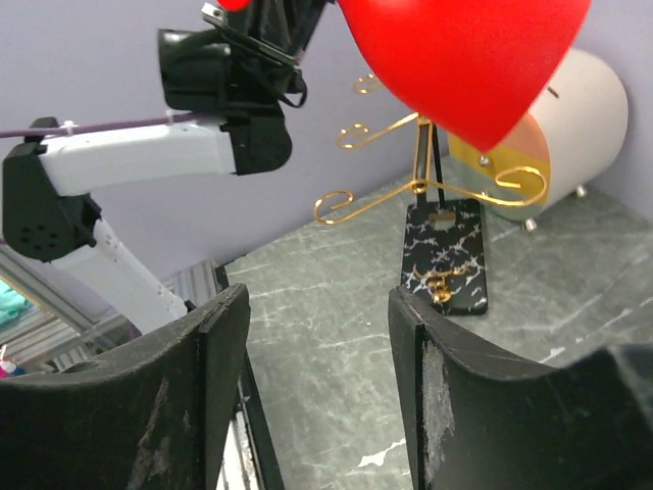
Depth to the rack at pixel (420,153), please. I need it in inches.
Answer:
19.5
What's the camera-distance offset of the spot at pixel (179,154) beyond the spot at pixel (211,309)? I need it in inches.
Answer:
11.4
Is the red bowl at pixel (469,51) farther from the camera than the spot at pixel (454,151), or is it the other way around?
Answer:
spot at pixel (454,151)
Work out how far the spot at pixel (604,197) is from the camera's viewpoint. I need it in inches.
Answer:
28.5
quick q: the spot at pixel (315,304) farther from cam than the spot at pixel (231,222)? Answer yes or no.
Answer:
No.
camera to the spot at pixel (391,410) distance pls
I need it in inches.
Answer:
22.3
